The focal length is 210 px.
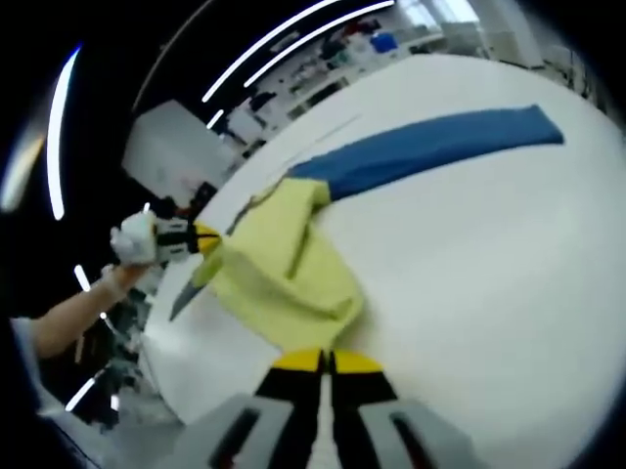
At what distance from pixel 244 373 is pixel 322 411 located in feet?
0.358

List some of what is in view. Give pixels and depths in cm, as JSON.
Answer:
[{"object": "table", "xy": [489, 293], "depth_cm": 8.8}, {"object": "yellow garment", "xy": [284, 274], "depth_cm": 20.7}, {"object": "blue template strip", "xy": [430, 147], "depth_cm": 17.8}]

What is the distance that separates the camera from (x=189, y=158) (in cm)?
220.0

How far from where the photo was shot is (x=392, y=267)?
14.5 cm

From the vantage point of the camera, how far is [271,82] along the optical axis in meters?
4.236

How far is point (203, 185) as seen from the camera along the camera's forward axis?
2366mm

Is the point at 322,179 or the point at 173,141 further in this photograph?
the point at 173,141

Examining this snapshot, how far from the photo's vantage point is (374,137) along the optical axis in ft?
0.883

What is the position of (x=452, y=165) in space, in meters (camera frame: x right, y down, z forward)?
(0.121, -0.081, 0.151)

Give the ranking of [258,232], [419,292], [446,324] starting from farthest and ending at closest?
[258,232] > [419,292] > [446,324]

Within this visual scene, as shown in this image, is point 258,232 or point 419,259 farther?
point 258,232

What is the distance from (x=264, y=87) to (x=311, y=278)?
6.535 metres

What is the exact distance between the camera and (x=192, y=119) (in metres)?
2.347

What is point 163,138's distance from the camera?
186.7cm

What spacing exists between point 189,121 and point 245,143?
1.344 m

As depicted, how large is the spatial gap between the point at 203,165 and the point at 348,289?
3091 mm

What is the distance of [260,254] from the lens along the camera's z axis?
0.268 metres

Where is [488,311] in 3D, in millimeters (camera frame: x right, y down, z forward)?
(94, 33, 84)
